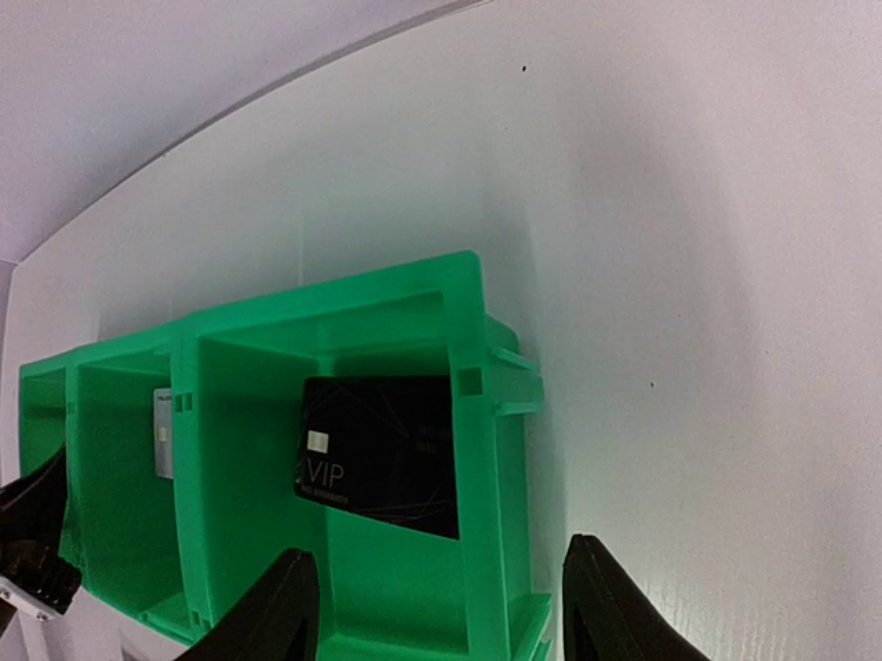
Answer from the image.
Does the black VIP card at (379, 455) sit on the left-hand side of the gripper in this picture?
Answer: yes
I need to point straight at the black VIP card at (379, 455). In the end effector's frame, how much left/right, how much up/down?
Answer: left by 0.7 in and down by 1.4 in
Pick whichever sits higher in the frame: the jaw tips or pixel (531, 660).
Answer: the jaw tips
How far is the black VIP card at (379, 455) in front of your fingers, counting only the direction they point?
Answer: roughly 3.2 in
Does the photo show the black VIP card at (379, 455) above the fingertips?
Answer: yes
